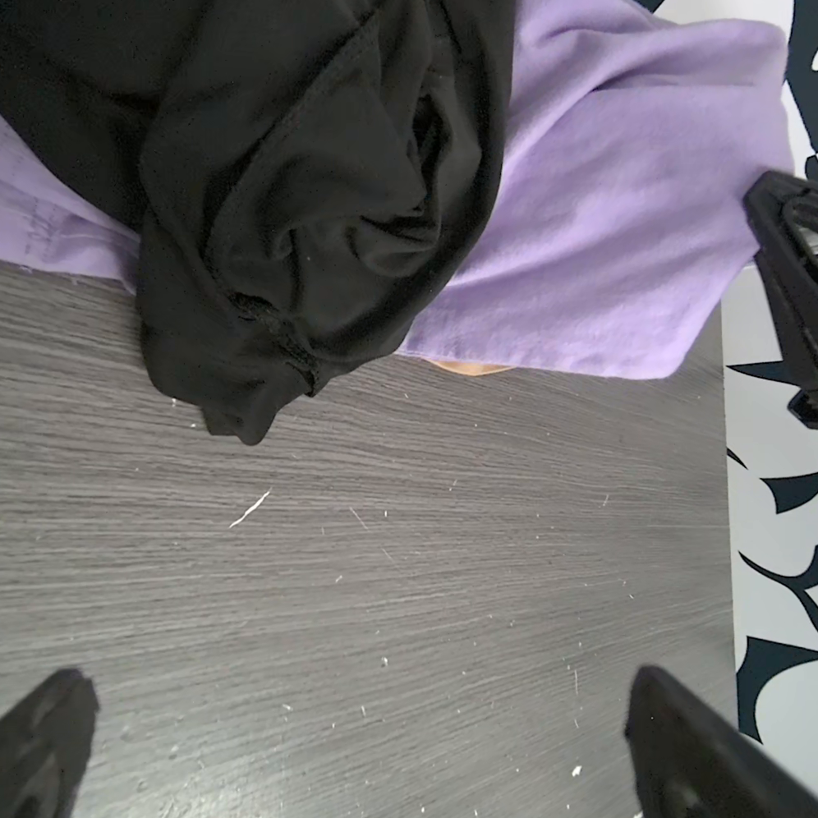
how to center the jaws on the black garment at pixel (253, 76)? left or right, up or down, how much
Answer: Go 3 centimeters left and 9 centimeters up.
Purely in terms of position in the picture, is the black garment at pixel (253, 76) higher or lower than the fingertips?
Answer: The black garment at pixel (253, 76) is higher in the picture.
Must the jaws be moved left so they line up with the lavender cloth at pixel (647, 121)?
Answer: no
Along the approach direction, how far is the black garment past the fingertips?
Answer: Still 13 centimeters.
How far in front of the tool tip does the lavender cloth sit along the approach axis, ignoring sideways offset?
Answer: It's 18 centimeters.
